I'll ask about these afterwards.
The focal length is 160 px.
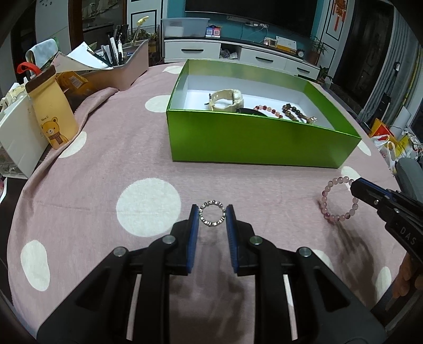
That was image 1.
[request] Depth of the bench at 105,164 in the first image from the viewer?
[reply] Roughly 18.2 centimeters.
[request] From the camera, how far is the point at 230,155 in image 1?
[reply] Roughly 19.0 centimeters.
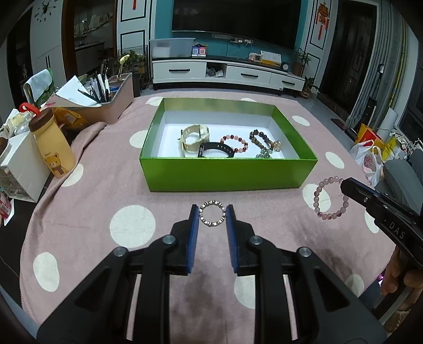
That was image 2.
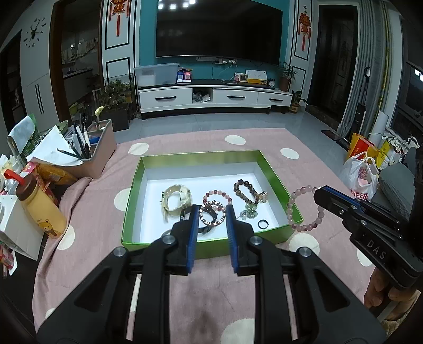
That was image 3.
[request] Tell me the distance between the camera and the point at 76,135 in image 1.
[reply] Roughly 20.9 centimeters.
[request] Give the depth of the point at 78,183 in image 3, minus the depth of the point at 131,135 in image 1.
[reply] 9.2 centimeters.
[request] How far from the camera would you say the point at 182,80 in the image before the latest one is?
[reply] Roughly 162.2 centimeters.
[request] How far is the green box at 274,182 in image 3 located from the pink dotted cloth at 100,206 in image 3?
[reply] Roughly 38.2 centimeters.
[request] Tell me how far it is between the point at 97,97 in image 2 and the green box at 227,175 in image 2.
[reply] Roughly 38.5 centimeters.
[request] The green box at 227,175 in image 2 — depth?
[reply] Roughly 23.0 centimeters.
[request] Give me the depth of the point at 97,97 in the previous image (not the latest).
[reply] Roughly 32.0 centimeters.
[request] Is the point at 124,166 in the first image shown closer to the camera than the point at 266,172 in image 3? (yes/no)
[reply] Yes.
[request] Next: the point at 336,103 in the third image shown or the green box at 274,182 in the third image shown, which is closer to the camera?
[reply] The green box at 274,182 in the third image shown.
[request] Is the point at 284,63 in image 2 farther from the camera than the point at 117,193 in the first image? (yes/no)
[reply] Yes.
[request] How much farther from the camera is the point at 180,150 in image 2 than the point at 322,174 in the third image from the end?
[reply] 10.8 centimeters.
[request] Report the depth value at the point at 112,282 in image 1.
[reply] Roughly 4.5 centimeters.
